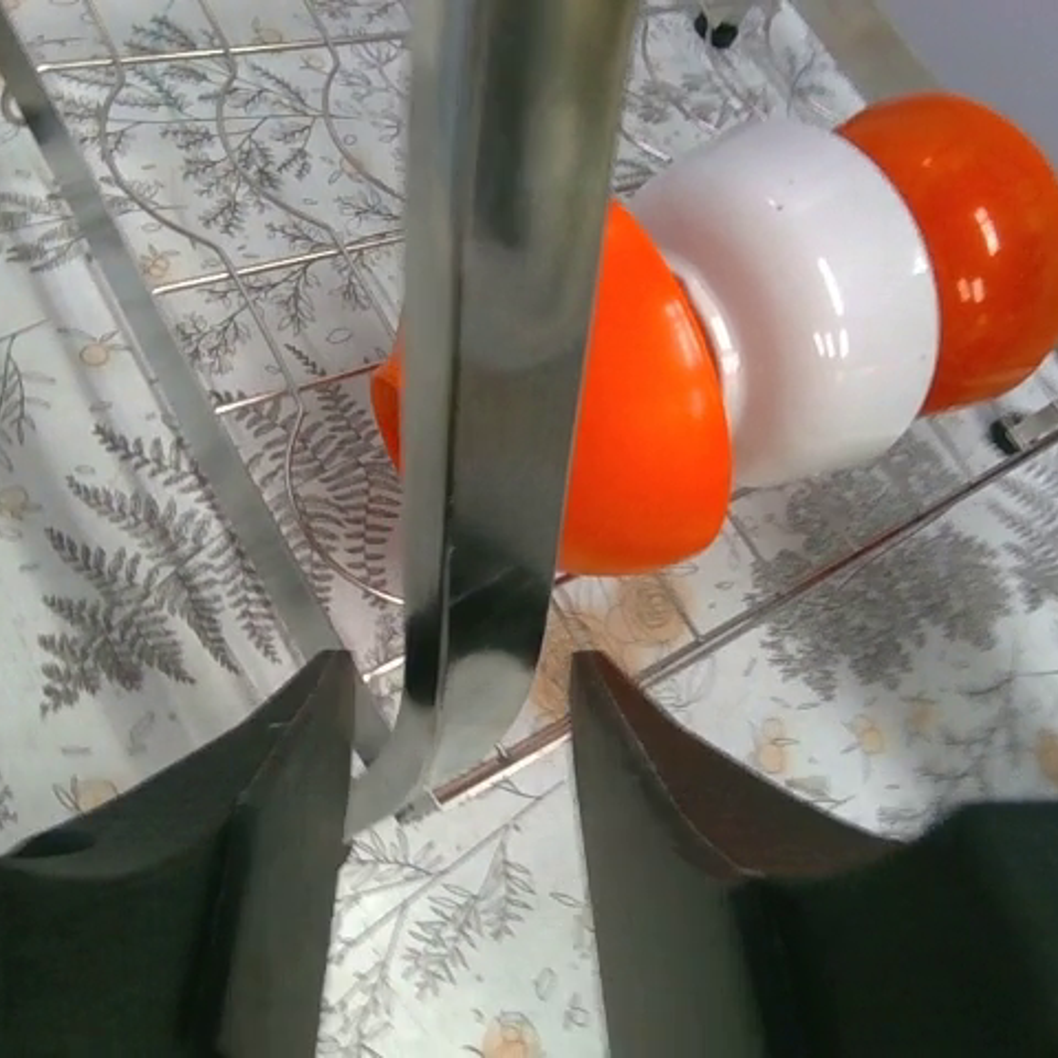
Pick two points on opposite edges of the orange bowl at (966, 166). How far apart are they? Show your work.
True size ≈ 8.9 cm
Opposite edges: (931, 92), (1017, 382)
Apparent size = √((1017 − 931)² + (382 − 92)²) = 302 px
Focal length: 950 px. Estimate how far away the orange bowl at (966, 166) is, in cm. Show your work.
Distance from the camera = focal length × true size / apparent size = 950 × 8.9 / 302 = 28.0 cm
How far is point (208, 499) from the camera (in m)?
0.297
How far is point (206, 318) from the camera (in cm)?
32.3
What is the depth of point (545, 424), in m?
0.106
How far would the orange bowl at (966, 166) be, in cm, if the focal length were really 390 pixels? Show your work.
Distance from the camera = focal length × true size / apparent size = 390 × 8.9 / 302 = 11.5 cm
